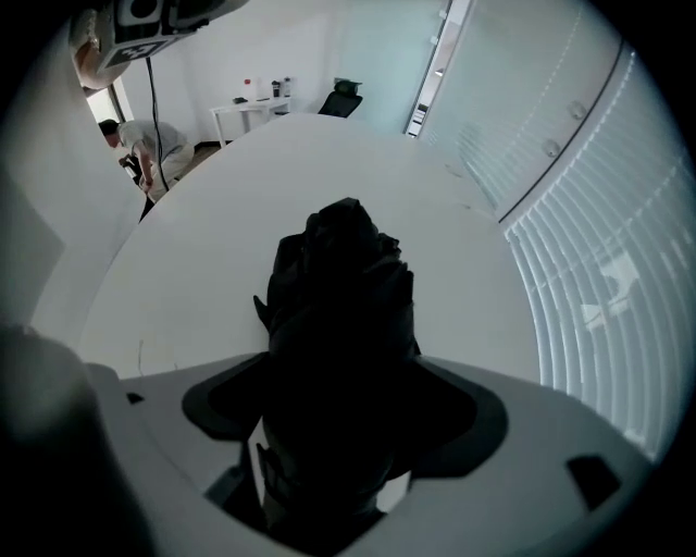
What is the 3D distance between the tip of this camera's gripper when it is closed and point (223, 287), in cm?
10.3

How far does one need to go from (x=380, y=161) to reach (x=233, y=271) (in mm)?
307

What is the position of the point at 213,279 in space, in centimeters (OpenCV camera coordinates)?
(-11.2, 0.2, 11.6)

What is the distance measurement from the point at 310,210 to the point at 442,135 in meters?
0.894

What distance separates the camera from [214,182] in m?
0.173

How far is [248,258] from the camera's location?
13.1cm

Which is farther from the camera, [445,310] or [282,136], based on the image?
[282,136]

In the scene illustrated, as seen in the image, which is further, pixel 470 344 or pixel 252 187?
pixel 252 187

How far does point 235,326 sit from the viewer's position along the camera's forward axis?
10.3 centimetres

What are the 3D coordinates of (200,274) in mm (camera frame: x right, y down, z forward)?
(-127, -2, 114)

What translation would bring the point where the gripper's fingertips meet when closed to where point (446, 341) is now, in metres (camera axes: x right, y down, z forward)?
(0.094, 0.004, 0.021)

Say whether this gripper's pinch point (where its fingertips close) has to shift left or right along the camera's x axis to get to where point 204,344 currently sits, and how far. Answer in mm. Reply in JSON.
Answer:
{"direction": "left", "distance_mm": 96}

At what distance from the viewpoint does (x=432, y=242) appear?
185 mm

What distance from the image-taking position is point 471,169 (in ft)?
1.324

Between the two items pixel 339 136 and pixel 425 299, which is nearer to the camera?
pixel 425 299

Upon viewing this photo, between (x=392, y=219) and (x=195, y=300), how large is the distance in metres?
0.216

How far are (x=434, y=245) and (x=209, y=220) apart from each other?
258 mm

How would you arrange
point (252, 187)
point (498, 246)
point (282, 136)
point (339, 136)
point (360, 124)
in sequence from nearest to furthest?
point (252, 187) < point (498, 246) < point (282, 136) < point (339, 136) < point (360, 124)

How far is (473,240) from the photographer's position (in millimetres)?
209

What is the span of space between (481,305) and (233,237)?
269 millimetres

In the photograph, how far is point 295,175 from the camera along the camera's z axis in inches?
7.99

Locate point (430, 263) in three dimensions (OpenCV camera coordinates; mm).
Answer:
(89, -14, 166)

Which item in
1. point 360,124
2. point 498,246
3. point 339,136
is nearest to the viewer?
point 498,246

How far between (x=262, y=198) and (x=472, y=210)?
1.162ft

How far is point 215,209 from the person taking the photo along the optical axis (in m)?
0.151

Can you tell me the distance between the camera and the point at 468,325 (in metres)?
0.138
